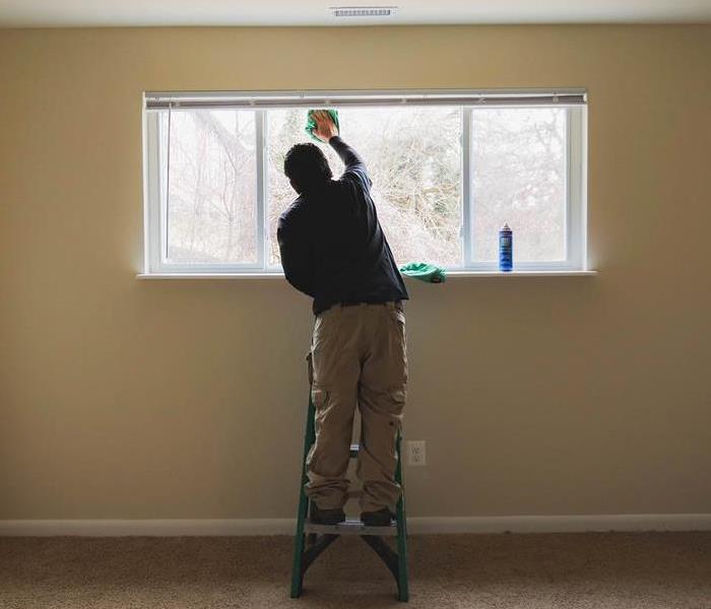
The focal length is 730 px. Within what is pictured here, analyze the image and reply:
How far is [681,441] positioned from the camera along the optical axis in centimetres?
312

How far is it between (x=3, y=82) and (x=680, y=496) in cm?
337

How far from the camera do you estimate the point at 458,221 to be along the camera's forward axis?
10.5 ft

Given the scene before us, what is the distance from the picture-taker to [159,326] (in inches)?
122

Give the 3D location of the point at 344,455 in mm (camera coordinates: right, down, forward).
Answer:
(-38, 532, 2562)

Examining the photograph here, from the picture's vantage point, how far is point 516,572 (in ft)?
8.91

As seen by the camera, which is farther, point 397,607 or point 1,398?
point 1,398

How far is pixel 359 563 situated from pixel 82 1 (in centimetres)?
240

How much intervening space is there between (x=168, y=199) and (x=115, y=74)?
0.56 meters

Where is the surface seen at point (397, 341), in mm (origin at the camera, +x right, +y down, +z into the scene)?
(148, 131, 2561)

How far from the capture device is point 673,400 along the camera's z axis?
10.2 feet

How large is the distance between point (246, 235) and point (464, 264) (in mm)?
965

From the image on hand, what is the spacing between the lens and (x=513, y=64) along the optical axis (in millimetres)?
3053

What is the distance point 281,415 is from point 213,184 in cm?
105

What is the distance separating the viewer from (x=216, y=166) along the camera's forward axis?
10.4 ft

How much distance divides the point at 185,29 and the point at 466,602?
250 centimetres

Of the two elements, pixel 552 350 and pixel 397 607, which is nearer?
pixel 397 607

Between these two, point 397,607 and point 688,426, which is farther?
point 688,426

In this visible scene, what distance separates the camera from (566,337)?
310cm

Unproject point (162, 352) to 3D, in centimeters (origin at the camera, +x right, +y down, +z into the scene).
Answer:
(-83, 21, 310)

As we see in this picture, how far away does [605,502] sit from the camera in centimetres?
312
